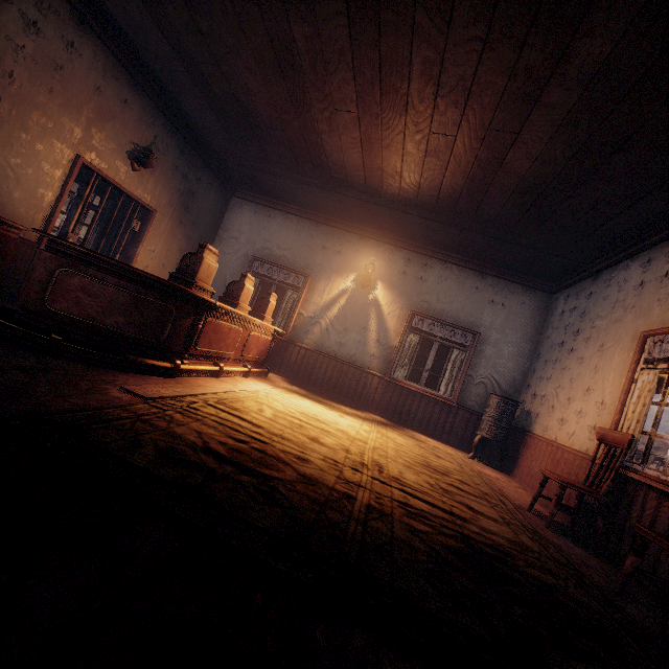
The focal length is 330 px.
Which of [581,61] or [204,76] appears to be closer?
[581,61]

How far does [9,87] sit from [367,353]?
6686mm

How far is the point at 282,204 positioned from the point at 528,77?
236 inches

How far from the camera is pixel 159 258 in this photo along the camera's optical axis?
6.94 meters

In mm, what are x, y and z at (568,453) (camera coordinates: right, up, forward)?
(3200, -1625, 4582)

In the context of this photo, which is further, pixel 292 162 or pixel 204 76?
pixel 292 162

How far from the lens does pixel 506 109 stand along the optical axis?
11.6 ft

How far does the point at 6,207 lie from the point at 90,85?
2042 mm

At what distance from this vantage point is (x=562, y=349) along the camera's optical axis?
5852 mm

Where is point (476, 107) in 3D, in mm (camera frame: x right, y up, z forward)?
(1541, 2473, 3639)

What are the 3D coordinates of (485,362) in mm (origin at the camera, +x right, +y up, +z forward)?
(3233, -593, 7160)

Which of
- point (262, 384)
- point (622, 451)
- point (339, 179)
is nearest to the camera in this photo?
point (622, 451)

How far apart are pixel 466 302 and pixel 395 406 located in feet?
9.06

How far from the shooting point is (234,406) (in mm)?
3393

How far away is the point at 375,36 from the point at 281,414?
401 cm

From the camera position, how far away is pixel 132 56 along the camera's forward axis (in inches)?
194

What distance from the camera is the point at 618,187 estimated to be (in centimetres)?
398

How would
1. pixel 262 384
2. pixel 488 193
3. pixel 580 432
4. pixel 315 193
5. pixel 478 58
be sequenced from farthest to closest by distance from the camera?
1. pixel 315 193
2. pixel 262 384
3. pixel 488 193
4. pixel 580 432
5. pixel 478 58

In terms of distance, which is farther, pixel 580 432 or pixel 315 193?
pixel 315 193

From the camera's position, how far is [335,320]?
7.76 metres

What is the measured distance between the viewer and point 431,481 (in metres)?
3.42

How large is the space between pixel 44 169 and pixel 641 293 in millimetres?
8059

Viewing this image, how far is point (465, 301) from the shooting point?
7375 millimetres
